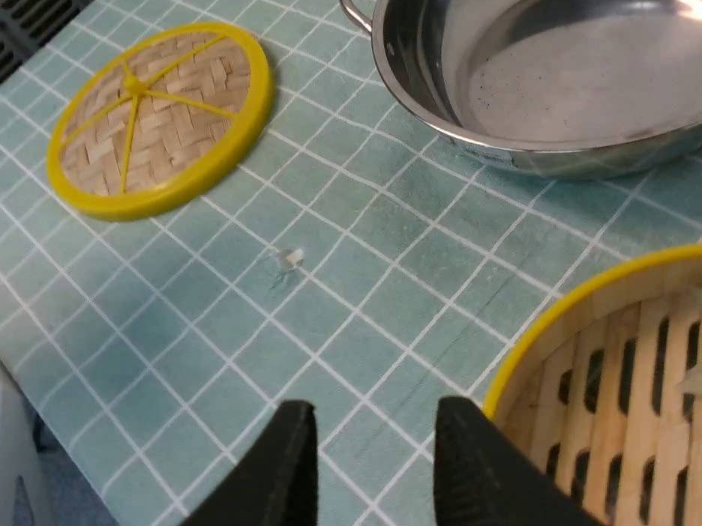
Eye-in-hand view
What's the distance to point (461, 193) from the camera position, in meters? 0.462 m
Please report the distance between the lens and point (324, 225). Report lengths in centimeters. 49.0 cm
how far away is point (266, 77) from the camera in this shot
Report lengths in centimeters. 57.5 cm
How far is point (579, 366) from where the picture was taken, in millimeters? 348 mm
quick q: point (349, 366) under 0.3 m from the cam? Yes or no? no
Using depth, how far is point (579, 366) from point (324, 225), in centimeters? 21.2 cm
